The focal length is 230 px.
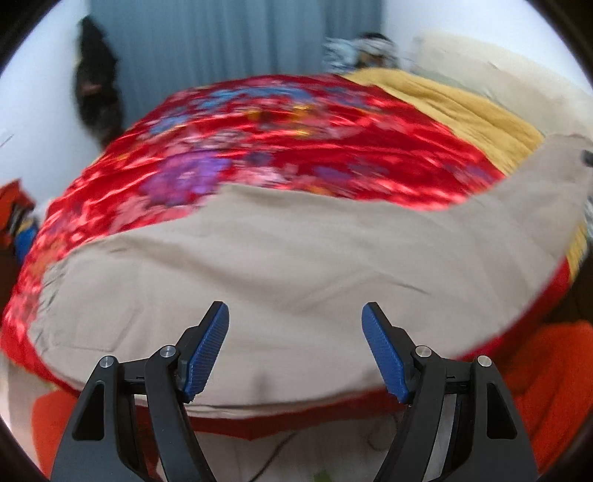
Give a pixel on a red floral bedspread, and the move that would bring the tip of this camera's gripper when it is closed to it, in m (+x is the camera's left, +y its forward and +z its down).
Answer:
[282,148], offset (0.024, 0.307, -0.231)

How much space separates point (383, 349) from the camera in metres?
0.083

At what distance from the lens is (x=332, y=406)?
0.509ft

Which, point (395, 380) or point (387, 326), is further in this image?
point (387, 326)

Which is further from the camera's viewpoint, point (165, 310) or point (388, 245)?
point (388, 245)

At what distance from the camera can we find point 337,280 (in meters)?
0.227

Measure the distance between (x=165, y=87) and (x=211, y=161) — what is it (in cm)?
230.7

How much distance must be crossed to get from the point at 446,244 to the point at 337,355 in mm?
209

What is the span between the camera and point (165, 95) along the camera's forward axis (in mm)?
1761

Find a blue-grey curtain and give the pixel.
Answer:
(222,41)

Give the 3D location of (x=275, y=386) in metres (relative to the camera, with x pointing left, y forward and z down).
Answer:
(0.015, 0.155, 0.111)

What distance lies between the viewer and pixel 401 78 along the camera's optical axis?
90.7cm

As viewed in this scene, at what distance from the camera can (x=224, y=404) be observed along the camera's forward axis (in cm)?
14.3

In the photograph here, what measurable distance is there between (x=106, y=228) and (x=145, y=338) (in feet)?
0.835

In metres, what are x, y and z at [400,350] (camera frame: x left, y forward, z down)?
(-0.040, 0.073, 0.040)

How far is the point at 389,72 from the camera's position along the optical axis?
102.4cm

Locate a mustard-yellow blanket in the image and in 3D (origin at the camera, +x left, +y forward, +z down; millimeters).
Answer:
[463, 108], at (-719, 634, -581)

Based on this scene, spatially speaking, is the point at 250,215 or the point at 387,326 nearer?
the point at 387,326

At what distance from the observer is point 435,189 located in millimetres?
347

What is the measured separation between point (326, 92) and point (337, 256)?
893 millimetres
